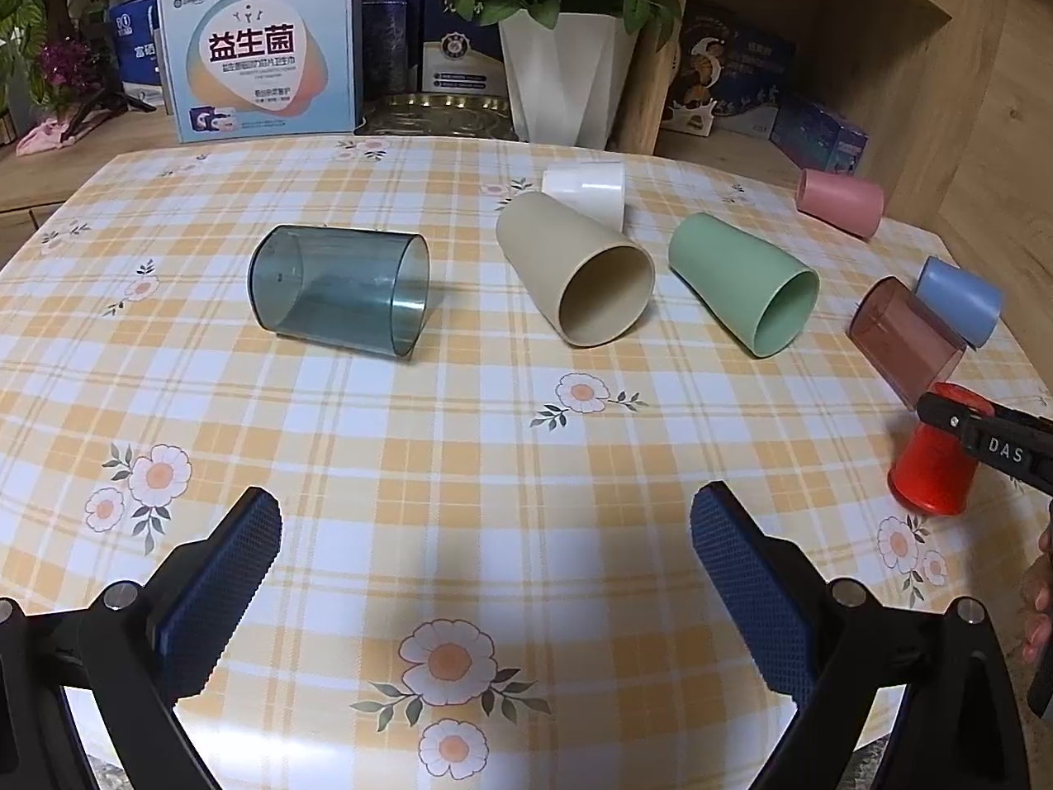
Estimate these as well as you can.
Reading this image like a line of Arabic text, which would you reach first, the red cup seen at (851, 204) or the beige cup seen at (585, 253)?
the red cup
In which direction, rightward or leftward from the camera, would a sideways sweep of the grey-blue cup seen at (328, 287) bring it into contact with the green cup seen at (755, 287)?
rightward
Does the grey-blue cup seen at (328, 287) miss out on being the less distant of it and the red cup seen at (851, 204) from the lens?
no
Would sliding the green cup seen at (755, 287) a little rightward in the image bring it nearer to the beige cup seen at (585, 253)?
no
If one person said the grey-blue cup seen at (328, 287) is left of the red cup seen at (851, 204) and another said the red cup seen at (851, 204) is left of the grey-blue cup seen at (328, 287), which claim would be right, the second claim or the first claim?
the first claim
